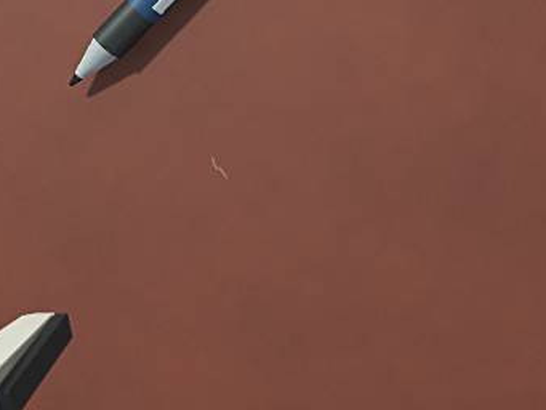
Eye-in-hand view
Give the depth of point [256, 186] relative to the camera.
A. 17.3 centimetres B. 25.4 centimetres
A. 17.3 centimetres
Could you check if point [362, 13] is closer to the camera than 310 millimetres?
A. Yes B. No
A. Yes
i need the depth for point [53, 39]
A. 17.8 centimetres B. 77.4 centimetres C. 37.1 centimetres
A. 17.8 centimetres
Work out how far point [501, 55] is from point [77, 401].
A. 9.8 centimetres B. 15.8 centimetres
B. 15.8 centimetres
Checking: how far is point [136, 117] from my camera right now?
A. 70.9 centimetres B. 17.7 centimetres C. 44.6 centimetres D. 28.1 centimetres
B. 17.7 centimetres
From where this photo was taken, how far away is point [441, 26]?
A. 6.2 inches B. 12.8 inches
A. 6.2 inches
